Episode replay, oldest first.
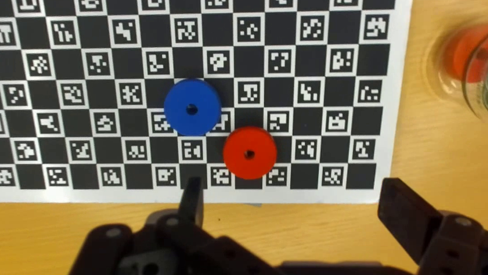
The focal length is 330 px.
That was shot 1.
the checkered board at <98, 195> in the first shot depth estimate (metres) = 0.242
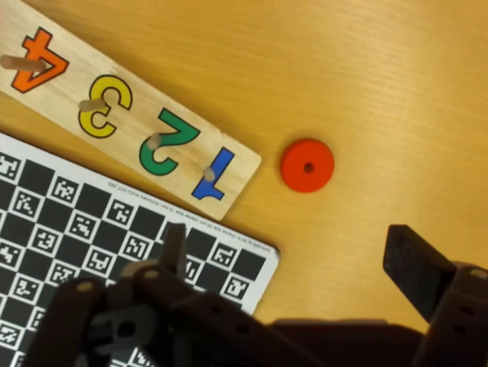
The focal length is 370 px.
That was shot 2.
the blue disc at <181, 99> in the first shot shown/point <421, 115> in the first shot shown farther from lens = point <421, 115> in the first shot shown
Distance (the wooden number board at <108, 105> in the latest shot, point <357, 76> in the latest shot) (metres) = 0.162
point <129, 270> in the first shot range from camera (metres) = 0.105
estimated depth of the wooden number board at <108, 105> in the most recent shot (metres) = 0.230
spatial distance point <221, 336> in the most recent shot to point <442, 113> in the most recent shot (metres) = 0.242
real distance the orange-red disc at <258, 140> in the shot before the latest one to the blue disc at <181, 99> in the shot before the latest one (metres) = 0.057
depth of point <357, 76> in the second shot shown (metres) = 0.251
